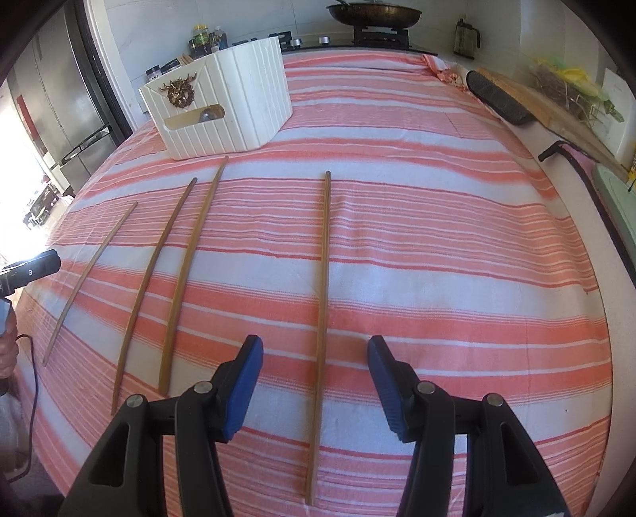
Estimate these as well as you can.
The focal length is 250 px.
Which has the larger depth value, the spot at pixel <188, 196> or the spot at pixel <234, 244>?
the spot at pixel <188, 196>

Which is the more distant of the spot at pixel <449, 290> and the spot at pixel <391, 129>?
the spot at pixel <391, 129>

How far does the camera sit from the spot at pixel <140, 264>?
177 mm

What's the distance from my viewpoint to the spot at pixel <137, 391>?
119 mm

